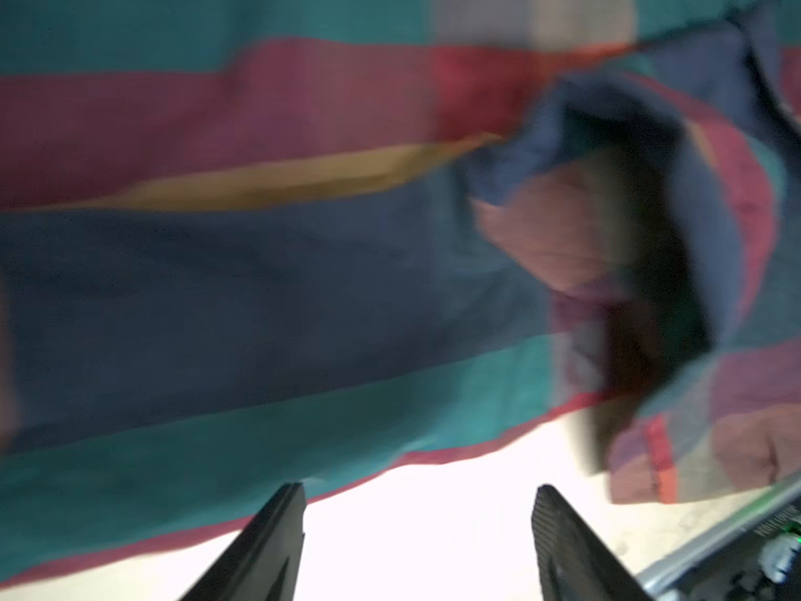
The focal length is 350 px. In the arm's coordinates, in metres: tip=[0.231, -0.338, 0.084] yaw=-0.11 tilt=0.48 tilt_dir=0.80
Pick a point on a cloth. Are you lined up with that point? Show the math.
Cloth: at (263, 279)
Where the gripper would land: (378, 436)
Gap right in the picture ~ -0.038 m
Gap up in the picture ~ 0.055 m
Picture right, in the arm's axes = (cos(yaw), sin(yaw)) = (cos(-0.11), sin(-0.11)) = (0.994, -0.110)
Picture up, in the arm's axes = (-sin(yaw), cos(yaw)) = (0.110, 0.994)
Move = gap right * picture right + gap up * picture up = -0.038 * (0.994, -0.110) + 0.055 * (0.110, 0.994) = (-0.032, 0.059) m
New position = tip + move = (0.231, -0.338) + (-0.032, 0.059) = (0.199, -0.279) m
Distance to move = sqrt((-0.032)**2 + 0.059**2) = 0.067 m
Lined up (within 0.02 m)? 0.067 >= 0.02, so no
